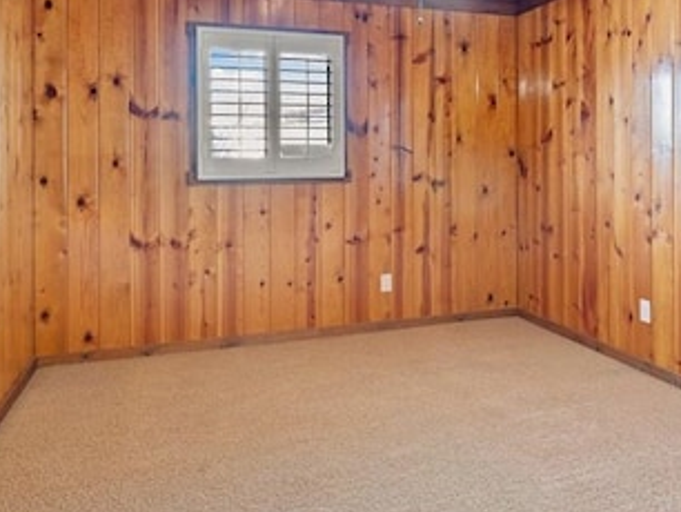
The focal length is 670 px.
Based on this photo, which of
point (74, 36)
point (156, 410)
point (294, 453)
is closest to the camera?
point (294, 453)

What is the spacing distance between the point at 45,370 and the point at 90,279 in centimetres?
55

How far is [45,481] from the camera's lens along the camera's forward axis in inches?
110

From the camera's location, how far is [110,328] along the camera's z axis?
14.3ft

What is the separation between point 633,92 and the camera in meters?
3.56

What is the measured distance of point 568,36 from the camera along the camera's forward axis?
412 centimetres

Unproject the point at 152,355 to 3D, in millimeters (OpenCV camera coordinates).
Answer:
(-1111, 574, 4416)

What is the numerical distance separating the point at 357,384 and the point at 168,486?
1.26 metres

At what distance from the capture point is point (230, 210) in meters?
4.45

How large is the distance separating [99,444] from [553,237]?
9.71 feet

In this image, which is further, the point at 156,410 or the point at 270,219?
the point at 270,219

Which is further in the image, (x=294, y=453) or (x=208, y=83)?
(x=208, y=83)

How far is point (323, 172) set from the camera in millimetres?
4533

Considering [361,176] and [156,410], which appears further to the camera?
[361,176]

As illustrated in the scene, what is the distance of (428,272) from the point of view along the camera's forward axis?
4.83 meters

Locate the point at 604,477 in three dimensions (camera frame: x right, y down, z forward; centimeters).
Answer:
(100, 82, 251)

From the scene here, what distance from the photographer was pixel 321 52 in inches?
174

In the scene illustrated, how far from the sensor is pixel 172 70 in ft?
14.0

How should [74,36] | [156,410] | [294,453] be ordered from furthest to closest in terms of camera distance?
[74,36], [156,410], [294,453]

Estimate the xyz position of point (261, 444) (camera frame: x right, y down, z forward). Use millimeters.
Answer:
(-308, 773, 3023)

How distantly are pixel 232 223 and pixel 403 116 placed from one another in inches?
53.9

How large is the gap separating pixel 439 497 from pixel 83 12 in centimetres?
339

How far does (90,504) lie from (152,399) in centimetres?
106
